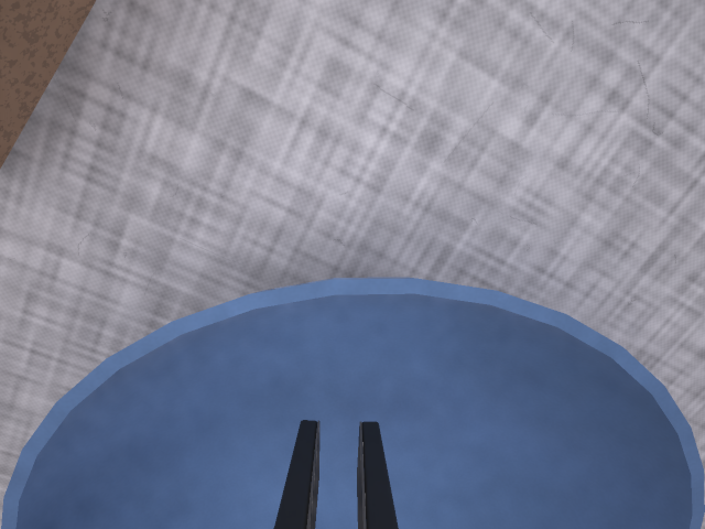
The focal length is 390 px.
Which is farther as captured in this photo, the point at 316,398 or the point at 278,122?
the point at 316,398

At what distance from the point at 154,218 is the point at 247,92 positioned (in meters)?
0.042

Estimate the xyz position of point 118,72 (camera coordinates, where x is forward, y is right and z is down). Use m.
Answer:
(0.092, -0.056, -0.046)

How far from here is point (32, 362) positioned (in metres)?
0.119

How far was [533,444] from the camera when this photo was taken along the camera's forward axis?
4.93 inches

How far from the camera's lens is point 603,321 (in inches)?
4.86

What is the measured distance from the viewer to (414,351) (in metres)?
0.117

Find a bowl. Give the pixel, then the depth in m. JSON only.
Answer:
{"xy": [394, 362], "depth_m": 0.120}

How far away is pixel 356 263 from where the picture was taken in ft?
0.368

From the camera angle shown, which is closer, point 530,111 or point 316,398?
point 530,111

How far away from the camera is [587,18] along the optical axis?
3.64 inches

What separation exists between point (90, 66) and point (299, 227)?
0.062 metres

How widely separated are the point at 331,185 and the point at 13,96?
73 mm

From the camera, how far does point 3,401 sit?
0.405ft

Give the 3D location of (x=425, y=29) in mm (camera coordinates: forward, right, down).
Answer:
(92, 17, -56)

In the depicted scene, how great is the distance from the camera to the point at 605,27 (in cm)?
9.3

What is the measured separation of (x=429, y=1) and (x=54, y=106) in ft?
0.305

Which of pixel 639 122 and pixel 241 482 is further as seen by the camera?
pixel 241 482
